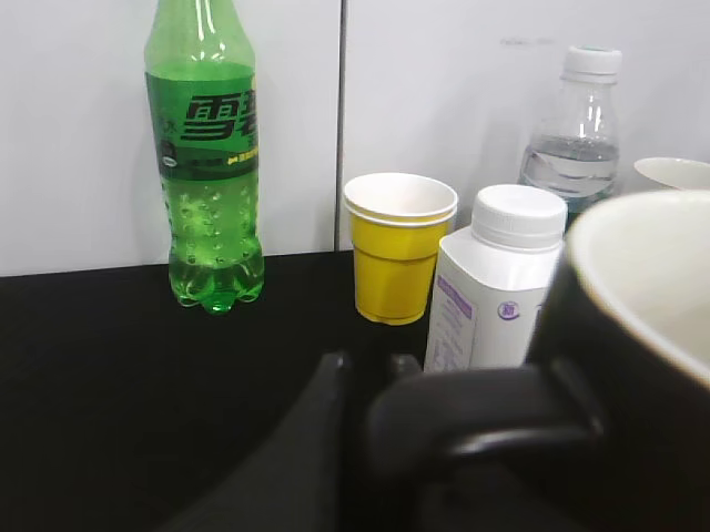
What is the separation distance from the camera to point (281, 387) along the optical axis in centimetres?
29.0

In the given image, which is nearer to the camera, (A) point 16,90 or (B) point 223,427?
(B) point 223,427

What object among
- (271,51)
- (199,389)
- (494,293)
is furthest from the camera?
(271,51)

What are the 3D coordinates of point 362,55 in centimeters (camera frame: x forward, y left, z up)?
(37.6, -0.5, 13.2)

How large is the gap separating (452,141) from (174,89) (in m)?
0.22

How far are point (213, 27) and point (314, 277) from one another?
0.589ft

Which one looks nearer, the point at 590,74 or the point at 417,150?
the point at 590,74

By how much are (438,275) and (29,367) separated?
22.3 centimetres

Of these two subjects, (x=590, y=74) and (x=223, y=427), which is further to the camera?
(x=590, y=74)

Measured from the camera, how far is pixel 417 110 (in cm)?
40.4

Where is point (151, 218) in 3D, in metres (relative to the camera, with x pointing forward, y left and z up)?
(0.383, 0.142, 0.020)

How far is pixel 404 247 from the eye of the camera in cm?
31.9

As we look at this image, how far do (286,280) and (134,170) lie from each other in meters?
0.13

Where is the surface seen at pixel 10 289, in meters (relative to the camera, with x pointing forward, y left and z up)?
(0.360, 0.225, -0.028)

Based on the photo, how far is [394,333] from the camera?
338 mm

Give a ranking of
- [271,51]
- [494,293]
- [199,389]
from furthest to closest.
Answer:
[271,51]
[199,389]
[494,293]

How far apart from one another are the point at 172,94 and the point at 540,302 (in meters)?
0.21

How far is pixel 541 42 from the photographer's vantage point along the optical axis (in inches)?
15.96

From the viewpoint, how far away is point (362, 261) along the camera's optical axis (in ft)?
1.11

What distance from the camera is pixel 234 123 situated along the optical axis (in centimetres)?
30.3

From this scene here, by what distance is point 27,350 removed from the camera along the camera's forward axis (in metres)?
0.31

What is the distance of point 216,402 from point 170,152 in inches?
5.44

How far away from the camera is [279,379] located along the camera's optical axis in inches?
11.61
